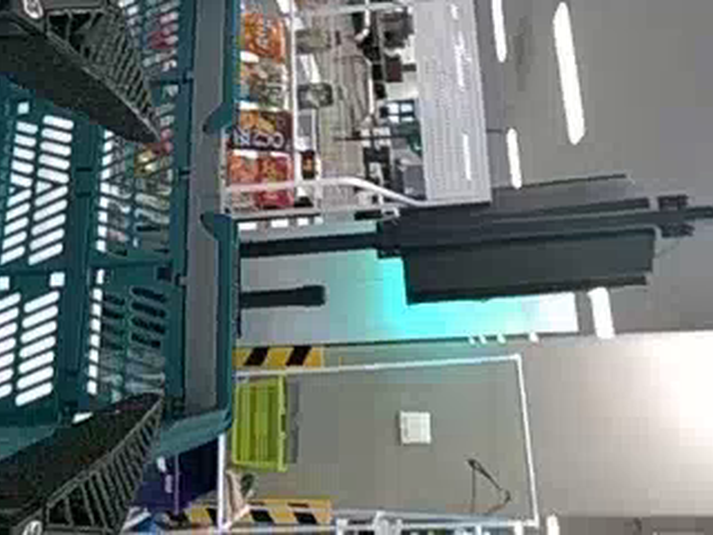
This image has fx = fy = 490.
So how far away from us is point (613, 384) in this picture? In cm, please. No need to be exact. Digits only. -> 193
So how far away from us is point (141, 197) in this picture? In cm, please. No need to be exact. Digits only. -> 43
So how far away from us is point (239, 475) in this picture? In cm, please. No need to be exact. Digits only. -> 180
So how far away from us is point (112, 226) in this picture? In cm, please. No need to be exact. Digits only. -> 42
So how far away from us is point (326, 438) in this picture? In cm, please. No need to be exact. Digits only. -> 205
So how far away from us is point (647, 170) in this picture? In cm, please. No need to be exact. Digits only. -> 300
